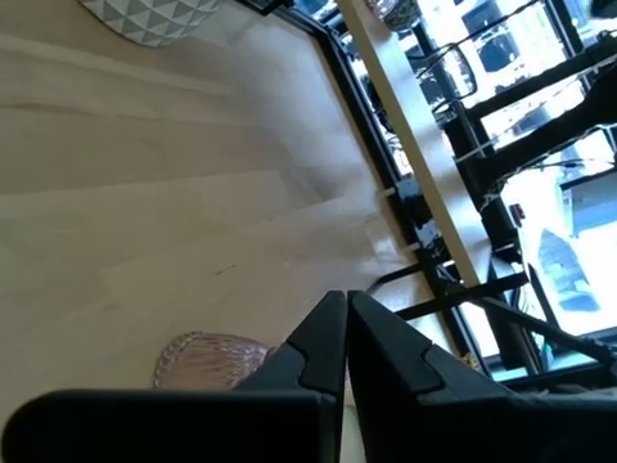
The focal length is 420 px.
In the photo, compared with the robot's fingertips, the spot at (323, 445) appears lower.
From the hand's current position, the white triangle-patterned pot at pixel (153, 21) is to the left.
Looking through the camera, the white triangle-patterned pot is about 30cm away.
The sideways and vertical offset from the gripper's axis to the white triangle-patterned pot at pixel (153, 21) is 12cm left and 10cm up.
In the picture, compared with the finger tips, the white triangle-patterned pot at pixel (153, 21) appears higher.
